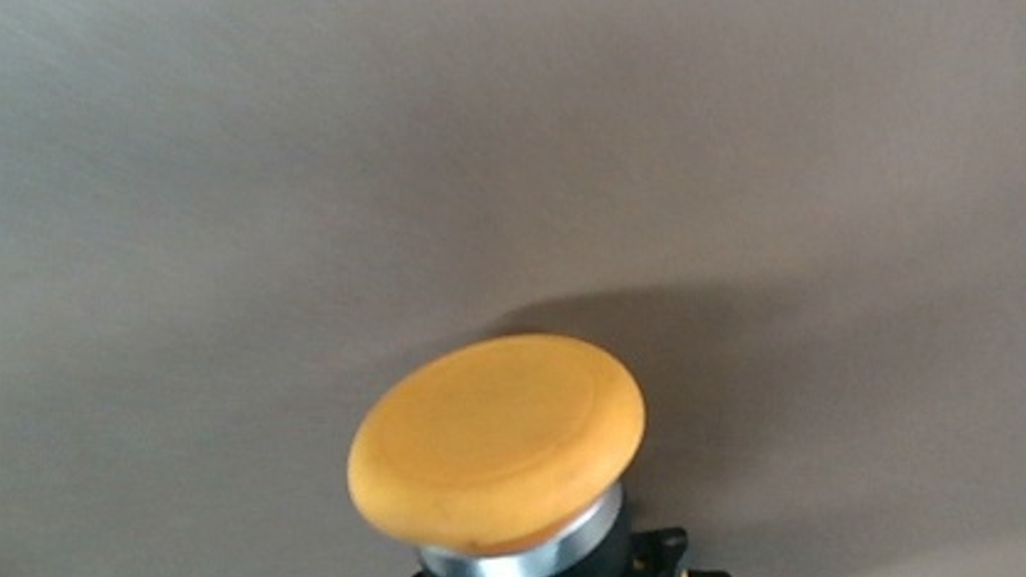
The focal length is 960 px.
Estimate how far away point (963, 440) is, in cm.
15.6
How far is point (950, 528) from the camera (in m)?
0.164
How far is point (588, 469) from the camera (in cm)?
12.5
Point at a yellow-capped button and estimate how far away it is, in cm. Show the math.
Location: (494, 445)
Opposite edges: (375, 525), (620, 363)
Size in pixels = √((620 − 375)² + (525 − 363)²) = 294 px
Actual size ≈ 4.0 cm
Depth = focal length × actual size ÷ size in pixels = 960 × 4.0 ÷ 294 = 13.1 cm
